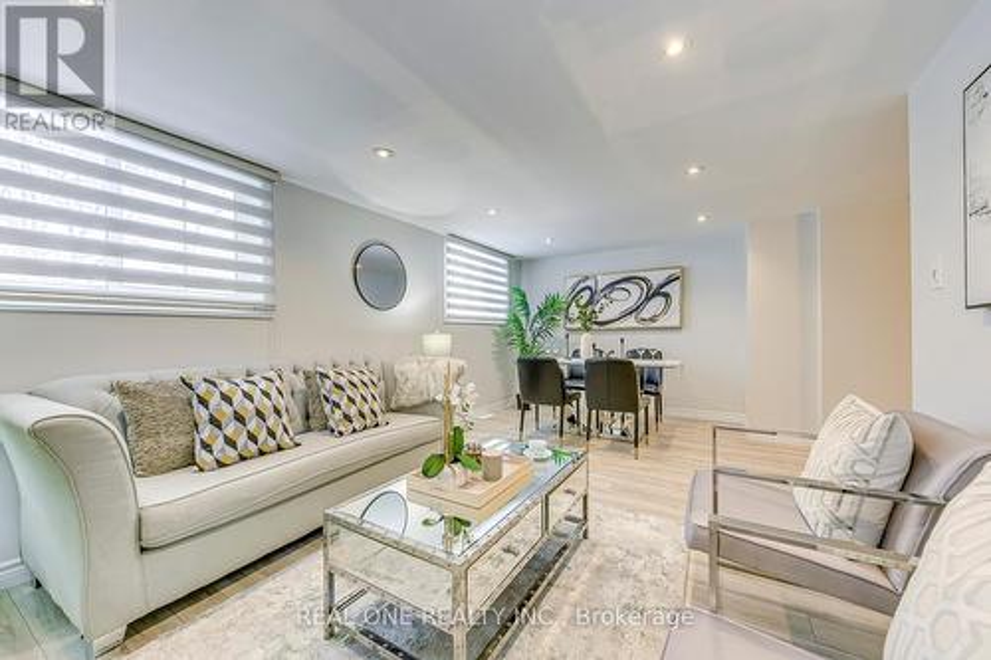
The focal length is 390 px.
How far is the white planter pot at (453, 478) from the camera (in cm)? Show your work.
Endpoints: (434, 478), (468, 478)
True size ≈ 14.0 cm
Size in pixels = 468 − 434 = 34 px
Distance from the camera = focal length × true size ÷ size in pixels = 390 × 14.0 ÷ 34 = 160.6 cm
